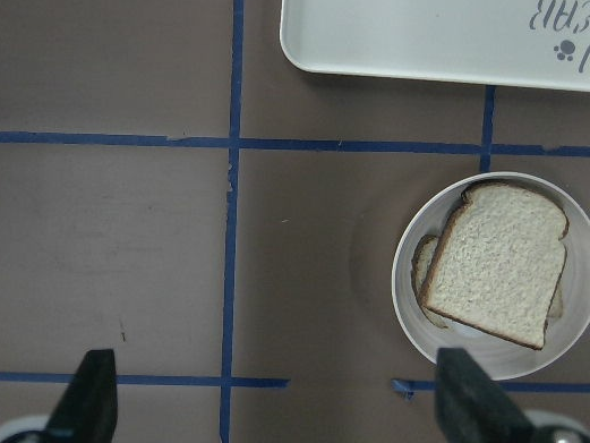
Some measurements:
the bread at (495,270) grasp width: 10.7cm
